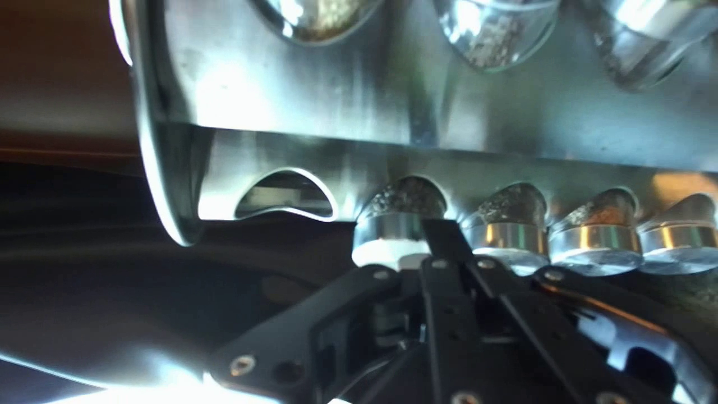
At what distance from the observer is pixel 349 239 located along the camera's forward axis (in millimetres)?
374

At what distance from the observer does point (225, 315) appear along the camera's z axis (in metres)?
0.33

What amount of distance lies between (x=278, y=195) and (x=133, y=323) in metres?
0.19

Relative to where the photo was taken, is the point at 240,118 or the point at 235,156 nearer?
the point at 240,118

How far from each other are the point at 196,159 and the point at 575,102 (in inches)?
5.38

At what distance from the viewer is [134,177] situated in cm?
37.9

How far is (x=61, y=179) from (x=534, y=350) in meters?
0.44

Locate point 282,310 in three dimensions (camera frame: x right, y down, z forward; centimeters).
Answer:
(-7.0, 9.4, 36.2)

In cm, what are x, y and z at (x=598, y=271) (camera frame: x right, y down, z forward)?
(11.6, 3.3, 20.2)

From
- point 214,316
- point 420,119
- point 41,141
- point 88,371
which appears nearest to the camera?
point 420,119

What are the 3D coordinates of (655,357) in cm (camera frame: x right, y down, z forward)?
(7.0, 3.7, 9.8)

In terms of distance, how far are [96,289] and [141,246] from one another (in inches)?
1.66

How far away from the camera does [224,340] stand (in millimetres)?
311

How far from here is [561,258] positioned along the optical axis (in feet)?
0.63

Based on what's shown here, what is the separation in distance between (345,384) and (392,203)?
8.0 cm

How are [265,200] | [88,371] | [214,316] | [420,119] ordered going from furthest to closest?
1. [214,316]
2. [88,371]
3. [265,200]
4. [420,119]

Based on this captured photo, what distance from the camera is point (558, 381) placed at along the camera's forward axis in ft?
0.25

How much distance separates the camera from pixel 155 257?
320mm

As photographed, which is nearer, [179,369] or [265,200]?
[265,200]

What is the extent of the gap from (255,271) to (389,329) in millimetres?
246

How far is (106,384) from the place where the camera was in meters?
0.28

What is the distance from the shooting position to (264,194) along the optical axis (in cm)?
17.3

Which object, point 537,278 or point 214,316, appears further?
point 214,316
